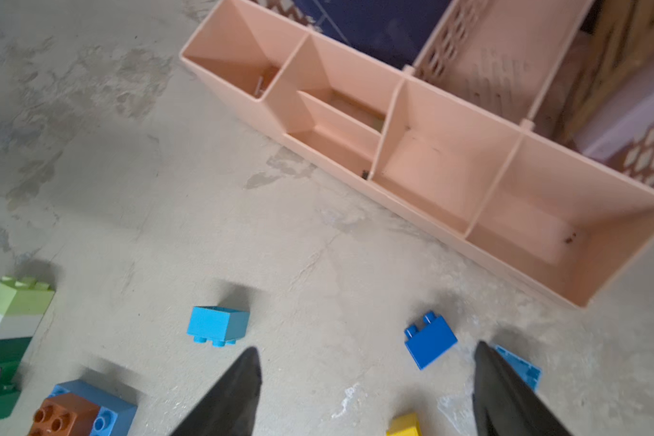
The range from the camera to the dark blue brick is 22 cm.
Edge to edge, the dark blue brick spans 3 cm.
